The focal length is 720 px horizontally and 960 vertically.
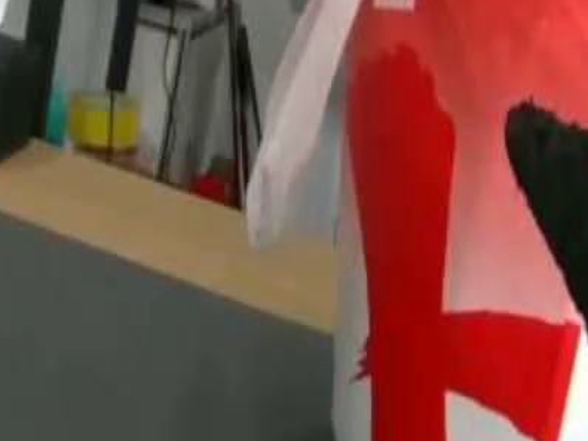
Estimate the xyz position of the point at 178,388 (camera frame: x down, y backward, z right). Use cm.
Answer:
(9.0, -52.9, -8.5)

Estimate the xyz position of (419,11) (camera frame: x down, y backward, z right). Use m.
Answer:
(-0.064, -0.302, 0.049)

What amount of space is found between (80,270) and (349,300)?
341 millimetres

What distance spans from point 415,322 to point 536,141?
0.185 meters

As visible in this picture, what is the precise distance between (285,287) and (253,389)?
0.662ft

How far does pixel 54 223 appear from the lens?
2.283 feet

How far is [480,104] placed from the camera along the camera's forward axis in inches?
11.11

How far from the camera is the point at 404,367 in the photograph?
309 mm

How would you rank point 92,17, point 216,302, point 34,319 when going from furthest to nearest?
point 92,17 > point 216,302 > point 34,319

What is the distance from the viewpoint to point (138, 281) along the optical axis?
25.64 inches

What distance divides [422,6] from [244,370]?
0.335 meters

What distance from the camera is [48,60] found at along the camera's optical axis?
103.0 centimetres

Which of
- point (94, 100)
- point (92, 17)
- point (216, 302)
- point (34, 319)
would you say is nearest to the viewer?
point (34, 319)

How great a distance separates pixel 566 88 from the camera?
26.4 cm

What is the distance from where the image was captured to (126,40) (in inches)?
62.39

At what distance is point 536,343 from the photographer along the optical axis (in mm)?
269

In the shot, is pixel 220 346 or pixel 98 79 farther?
pixel 98 79

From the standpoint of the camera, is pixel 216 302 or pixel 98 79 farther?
pixel 98 79

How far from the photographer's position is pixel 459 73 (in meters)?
0.288

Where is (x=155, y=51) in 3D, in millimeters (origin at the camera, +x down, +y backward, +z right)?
(-365, -2035, -403)

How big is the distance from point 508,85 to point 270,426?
0.311m

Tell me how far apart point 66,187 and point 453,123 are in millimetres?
591

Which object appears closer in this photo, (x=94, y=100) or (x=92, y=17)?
(x=94, y=100)
